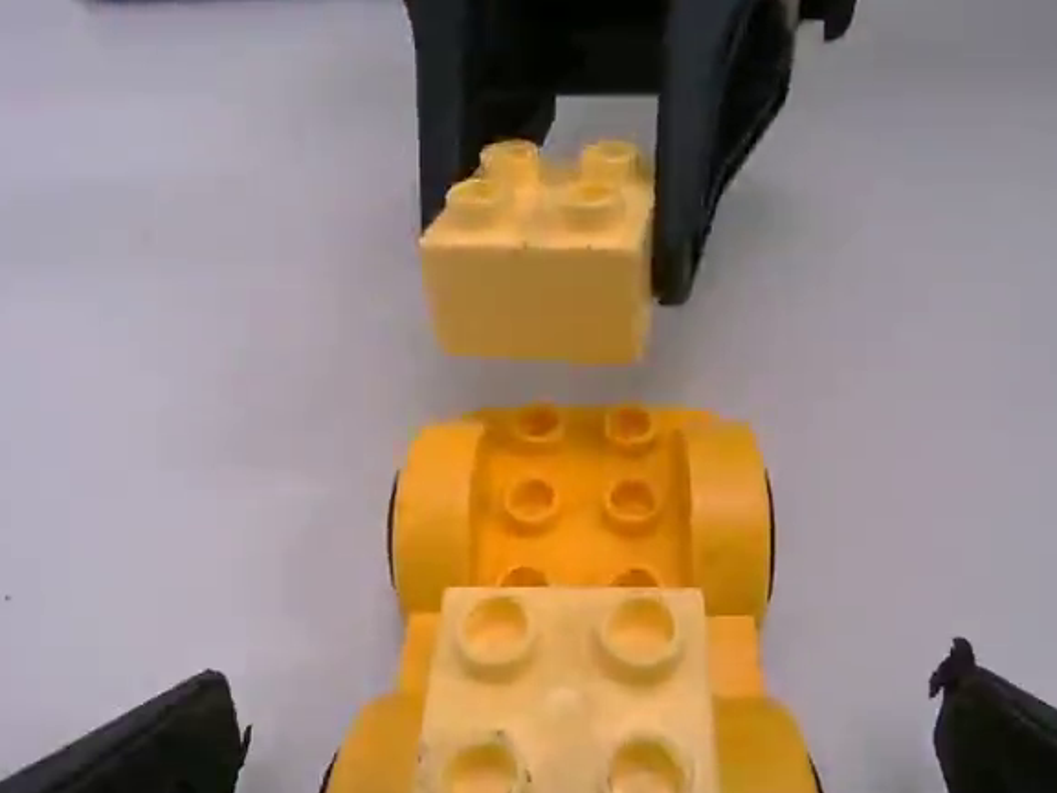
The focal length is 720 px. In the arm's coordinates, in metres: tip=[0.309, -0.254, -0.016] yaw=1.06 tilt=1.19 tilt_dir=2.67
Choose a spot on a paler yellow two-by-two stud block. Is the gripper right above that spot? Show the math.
Paler yellow two-by-two stud block: at (567, 737)
Spot straight below the gripper: (588, 707)
Offset right in the image ~ -0.001 m
Offset up in the image ~ -0.011 m
Image right, in the arm's axes = (cos(yaw), sin(yaw)) = (cos(1.06), sin(1.06)) = (0.489, 0.872)
Image up, in the arm's axes = (-sin(yaw), cos(yaw)) = (-0.872, 0.489)
Move = offset right * image right + offset up * image up = -0.001 * (0.489, 0.872) + (-0.011) * (-0.872, 0.489) = (0.009, -0.006) m
Target = tip + move = (0.309, -0.254) + (0.009, -0.006) = (0.318, -0.260) m
Length of the move = sqrt(0.009**2 + (-0.006)**2) = 0.011 m
Lined up (within 0.02 m)? 0.011 < 0.02, so yes
